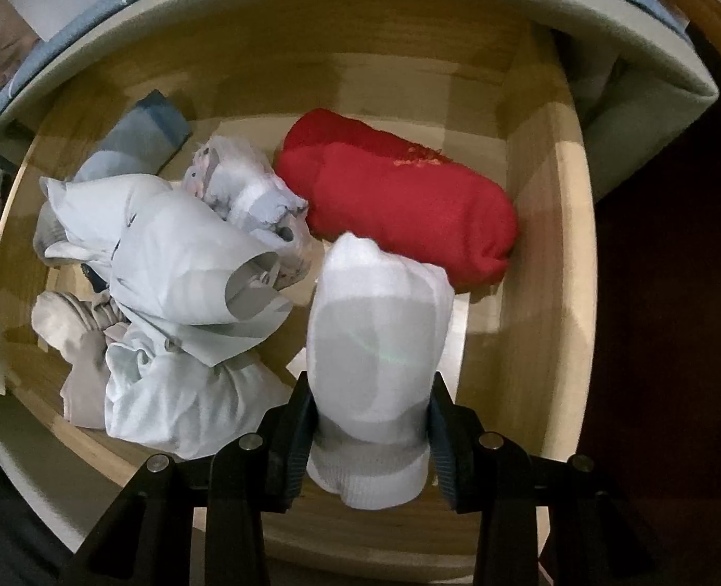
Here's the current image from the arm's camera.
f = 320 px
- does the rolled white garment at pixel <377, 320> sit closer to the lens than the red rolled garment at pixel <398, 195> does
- Yes
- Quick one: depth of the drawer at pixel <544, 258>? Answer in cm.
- It's roughly 11.5 centimetres from the lens.
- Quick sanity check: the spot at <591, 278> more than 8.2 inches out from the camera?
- No
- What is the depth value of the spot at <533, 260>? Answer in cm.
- It's roughly 12.6 centimetres from the lens.
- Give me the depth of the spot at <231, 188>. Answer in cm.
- I'd say 13.8 centimetres.
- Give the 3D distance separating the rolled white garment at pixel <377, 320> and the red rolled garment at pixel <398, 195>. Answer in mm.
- approx 65 millimetres
